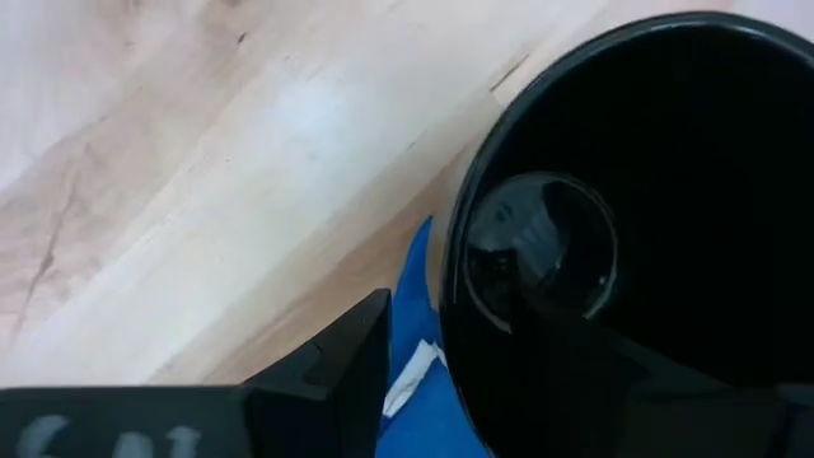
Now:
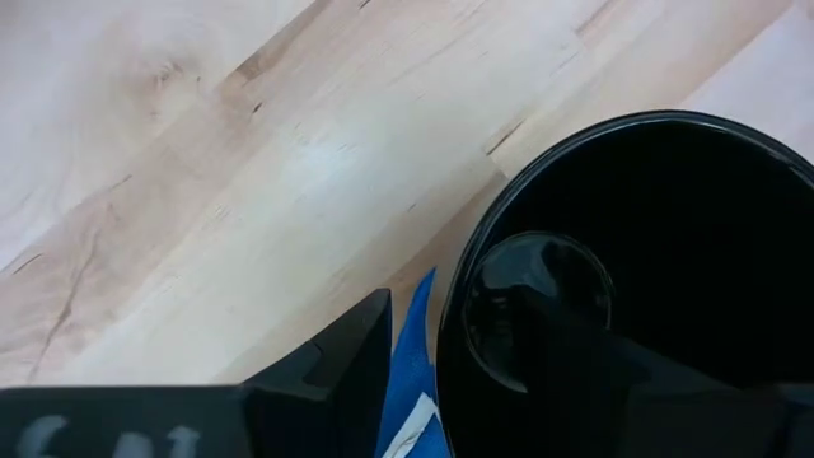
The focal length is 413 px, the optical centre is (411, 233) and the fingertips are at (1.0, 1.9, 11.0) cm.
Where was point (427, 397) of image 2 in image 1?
[428, 343]
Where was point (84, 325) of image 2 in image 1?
[68, 272]
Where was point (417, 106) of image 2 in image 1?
[416, 37]
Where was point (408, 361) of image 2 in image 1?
[409, 307]
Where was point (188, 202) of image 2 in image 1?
[173, 143]
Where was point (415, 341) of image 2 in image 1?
[415, 286]
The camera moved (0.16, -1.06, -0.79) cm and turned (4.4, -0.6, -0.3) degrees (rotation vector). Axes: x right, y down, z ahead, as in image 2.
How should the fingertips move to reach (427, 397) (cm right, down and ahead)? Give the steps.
Same point in image 1: (428, 343)
Lens distortion: small
Corrected for the turn = (428, 343) rotated by (-4.4, 0.6, 0.3) degrees = (432, 378)
Disparity in y = 378 − 397 = -19 px
Pixels from centre = 378 − 233 = 145 px
Depth = (focal length × move down − pixels from centre × move ahead) / disparity = (413 × (-1.06) − 145 × (-0.79)) / (-19) = (-437.78 − (-114.55)) / (-19) = -323.23 / (-19) = 17.0 cm
Right of the camera = (x − centre x) × depth / focal length = (427 − 411) × 17.0 / 413 = 0.7 cm
Down from the camera = (y − centre y) × depth / focal length = (397 − 233) × 17.0 / 413 = 6.8 cm
From the fingertips = (right, down, depth) − fingertips = (0.7, 6.8, 17.0) − (1.0, 1.9, 11.0) = (-0.3, 4.9, 6.0) cm
Between the fingers? no
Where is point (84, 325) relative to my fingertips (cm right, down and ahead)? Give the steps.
Same point in image 1: (68, 272)
Lens distortion: small
Corrected for the turn = (68, 272) rotated by (-4.4, 0.6, 0.3) degrees = (72, 302)
Disparity in y = 302 − 325 = -23 px
Pixels from centre = 302 − 233 = 69 px
Depth = (focal length × move down − pixels from centre × move ahead) / disparity = (413 × (-1.06) − 69 × (-0.79)) / (-23) = (-437.78 − (-54.51)) / (-23) = -383.27 / (-23) = 16.7 cm
Right of the camera ≈ -13.4 cm
Down from the camera ≈ 3.8 cm
From the fingertips = (right, down, depth) − fingertips = (-13.4, 3.8, 16.7) − (1.0, 1.9, 11.0) = (-14.4, 1.9, 5.7) cm
Between the fingers? no
